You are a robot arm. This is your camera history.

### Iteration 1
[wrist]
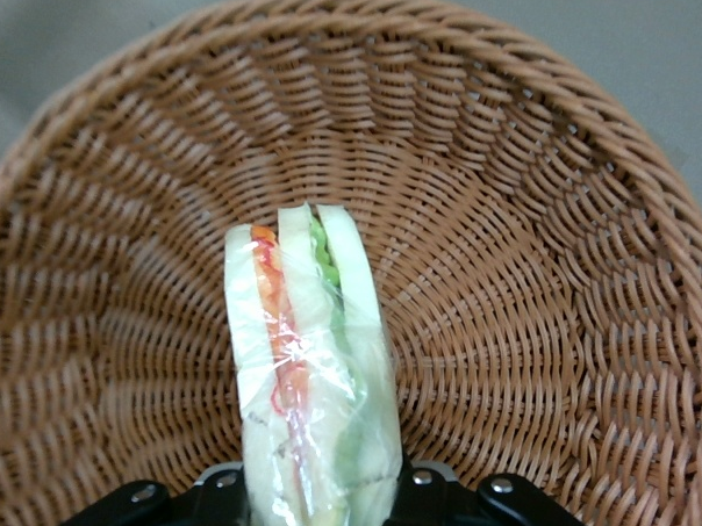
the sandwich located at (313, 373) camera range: 0.13 meters
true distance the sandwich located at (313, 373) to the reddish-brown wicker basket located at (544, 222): 0.12 meters

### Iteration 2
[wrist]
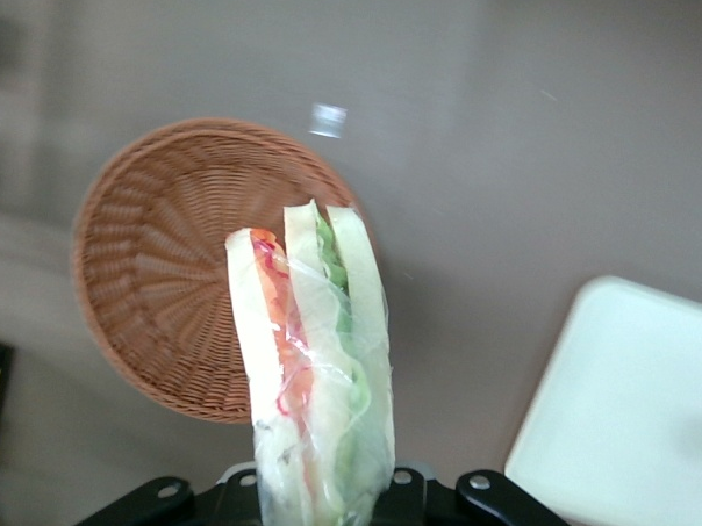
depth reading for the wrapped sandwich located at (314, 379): 0.12 meters
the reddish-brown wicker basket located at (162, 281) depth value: 0.48 meters
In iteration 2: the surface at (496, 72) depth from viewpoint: 0.43 meters
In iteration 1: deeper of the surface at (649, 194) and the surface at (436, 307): The surface at (436, 307)
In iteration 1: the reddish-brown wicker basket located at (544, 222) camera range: 0.19 meters
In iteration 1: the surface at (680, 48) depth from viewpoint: 0.22 meters
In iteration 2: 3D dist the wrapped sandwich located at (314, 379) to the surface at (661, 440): 0.52 meters
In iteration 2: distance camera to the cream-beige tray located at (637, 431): 0.48 meters
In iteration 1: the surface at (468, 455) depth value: 0.20 meters
